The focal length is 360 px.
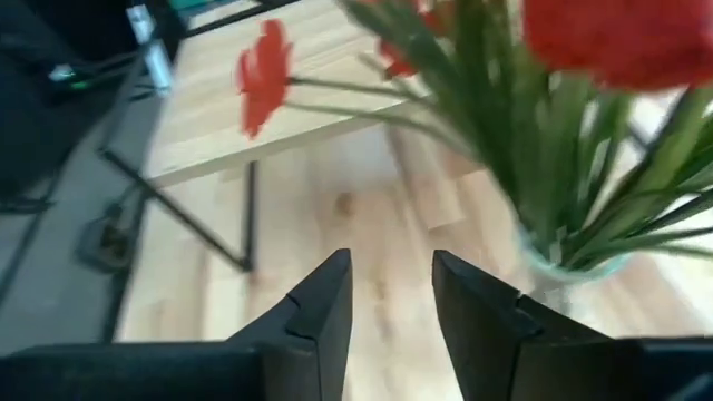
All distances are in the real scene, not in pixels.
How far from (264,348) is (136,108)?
2.332ft

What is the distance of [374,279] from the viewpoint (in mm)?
323

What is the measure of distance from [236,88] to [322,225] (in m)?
0.156

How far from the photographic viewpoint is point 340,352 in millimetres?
79

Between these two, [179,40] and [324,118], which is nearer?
[324,118]

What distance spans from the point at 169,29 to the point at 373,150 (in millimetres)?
479

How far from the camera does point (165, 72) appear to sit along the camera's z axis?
61.2 cm

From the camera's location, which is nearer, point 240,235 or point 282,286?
point 282,286

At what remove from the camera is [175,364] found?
35 mm

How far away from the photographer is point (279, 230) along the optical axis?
382 millimetres

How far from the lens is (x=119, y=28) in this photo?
28.76 inches

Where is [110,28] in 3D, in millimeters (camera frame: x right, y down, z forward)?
(-510, -349, 718)

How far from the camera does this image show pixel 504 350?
6.3 cm

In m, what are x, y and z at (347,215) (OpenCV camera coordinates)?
(-0.017, 0.014, 0.373)

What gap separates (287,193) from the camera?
0.410 metres

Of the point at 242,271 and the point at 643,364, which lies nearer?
the point at 643,364

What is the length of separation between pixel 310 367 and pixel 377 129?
39.8cm
